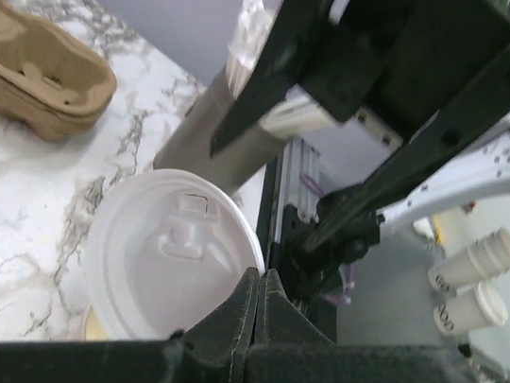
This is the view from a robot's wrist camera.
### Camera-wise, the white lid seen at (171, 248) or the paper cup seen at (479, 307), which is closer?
the white lid

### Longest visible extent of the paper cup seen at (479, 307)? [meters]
~0.13 meters

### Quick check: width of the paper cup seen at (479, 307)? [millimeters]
~70 millimeters

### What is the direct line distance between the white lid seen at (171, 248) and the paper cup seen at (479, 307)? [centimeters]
~71 centimeters

